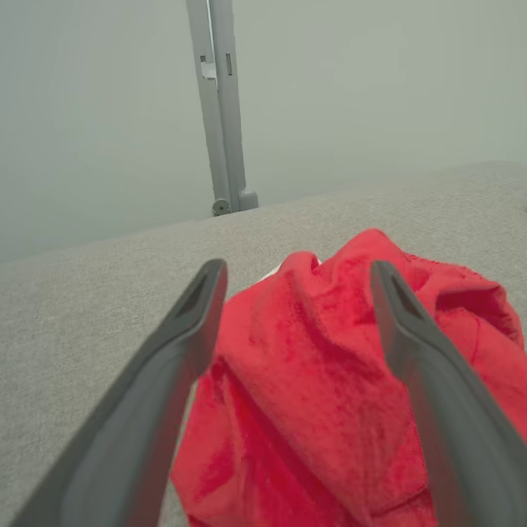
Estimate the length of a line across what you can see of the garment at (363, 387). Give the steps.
Real span ~ 18.3 cm
Edges: (180, 499), (506, 301)
Span in the image = sqrt((506 - 180)**2 + (499 - 301)**2) = 381 px
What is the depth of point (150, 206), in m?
0.694
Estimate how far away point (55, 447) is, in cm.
19.0
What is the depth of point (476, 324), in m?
0.159
